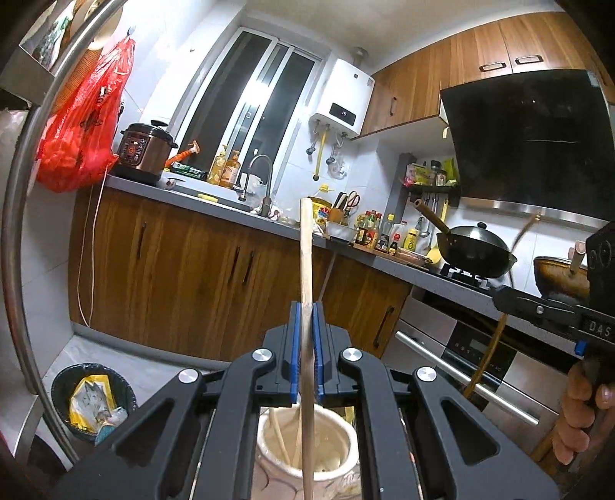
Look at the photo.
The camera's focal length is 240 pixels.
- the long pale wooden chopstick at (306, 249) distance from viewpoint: 136 millimeters.
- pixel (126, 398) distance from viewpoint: 409 millimeters.
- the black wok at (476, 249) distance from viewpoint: 644 millimeters.
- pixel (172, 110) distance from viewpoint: 1027 millimeters.
